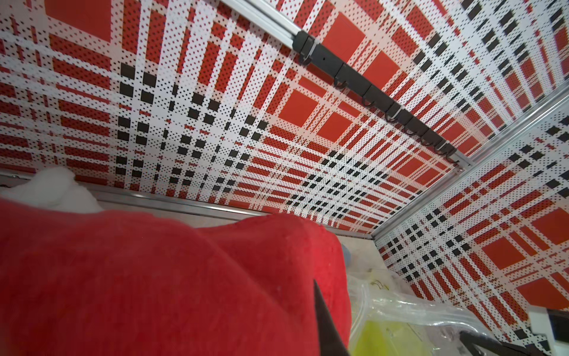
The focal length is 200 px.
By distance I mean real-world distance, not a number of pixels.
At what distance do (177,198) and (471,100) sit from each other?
834 mm

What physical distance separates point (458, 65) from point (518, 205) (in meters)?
0.48

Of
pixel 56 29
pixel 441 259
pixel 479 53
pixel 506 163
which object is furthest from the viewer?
pixel 441 259

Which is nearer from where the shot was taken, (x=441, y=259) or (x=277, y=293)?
(x=277, y=293)

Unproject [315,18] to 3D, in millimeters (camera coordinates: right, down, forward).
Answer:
(46, -246, 334)

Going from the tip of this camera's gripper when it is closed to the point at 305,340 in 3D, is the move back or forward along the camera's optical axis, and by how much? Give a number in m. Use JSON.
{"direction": "back", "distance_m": 0.035}

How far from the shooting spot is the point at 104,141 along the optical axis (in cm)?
40.7

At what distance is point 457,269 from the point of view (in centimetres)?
70.1

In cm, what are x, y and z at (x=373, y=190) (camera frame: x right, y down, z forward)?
(32.3, 5.3, 75.4)

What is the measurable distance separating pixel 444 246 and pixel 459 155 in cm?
32.6

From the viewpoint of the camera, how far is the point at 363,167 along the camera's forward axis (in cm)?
65.4

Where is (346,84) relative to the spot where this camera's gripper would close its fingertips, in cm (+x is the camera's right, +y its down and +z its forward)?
(11.3, -21.5, 28.8)

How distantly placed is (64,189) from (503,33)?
86.1 cm

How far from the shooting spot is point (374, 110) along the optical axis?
0.50 meters

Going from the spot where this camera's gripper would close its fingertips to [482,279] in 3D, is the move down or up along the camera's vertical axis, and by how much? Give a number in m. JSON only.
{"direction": "down", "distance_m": 0.263}

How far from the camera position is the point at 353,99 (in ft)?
1.52

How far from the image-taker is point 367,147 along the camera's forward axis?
1.929 ft

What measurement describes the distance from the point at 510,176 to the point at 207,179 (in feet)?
3.09

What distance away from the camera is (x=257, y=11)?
0.29 m

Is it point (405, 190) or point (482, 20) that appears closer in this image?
point (482, 20)

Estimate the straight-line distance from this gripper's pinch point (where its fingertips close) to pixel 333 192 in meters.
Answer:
0.65

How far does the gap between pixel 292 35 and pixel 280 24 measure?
2.5cm

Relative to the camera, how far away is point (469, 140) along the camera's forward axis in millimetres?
650

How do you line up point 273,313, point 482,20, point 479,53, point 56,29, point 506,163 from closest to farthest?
1. point 273,313
2. point 56,29
3. point 482,20
4. point 479,53
5. point 506,163

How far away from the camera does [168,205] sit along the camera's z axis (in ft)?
1.71

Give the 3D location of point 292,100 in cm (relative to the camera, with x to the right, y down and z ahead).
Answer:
(1.1, -15.3, 43.6)

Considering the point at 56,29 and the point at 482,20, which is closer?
the point at 56,29
